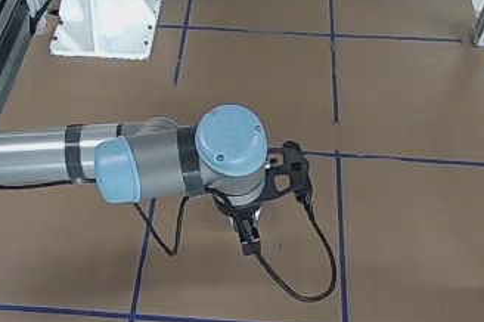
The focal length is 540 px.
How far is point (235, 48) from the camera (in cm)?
144.1
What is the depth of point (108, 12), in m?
1.387
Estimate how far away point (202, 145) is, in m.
0.584
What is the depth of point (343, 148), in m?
1.251
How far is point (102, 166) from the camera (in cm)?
60.1
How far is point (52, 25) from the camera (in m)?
1.461
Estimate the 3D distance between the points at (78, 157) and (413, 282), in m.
0.697
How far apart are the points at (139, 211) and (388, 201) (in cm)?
53.6
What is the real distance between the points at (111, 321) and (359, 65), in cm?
87.0
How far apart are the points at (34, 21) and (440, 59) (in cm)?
108.3
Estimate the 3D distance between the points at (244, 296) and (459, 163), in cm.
58.4
